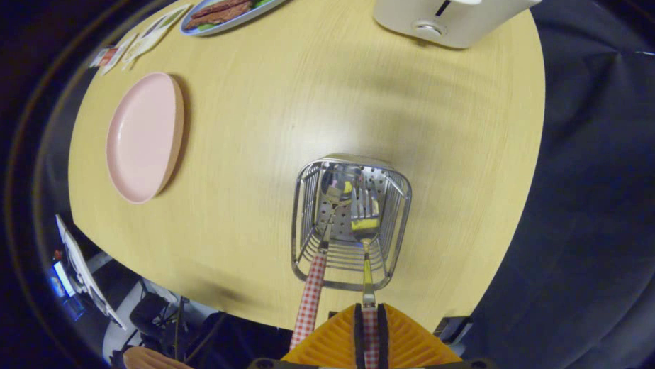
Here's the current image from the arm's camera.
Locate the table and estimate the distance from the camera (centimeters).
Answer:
(286, 91), 24.0 centimeters
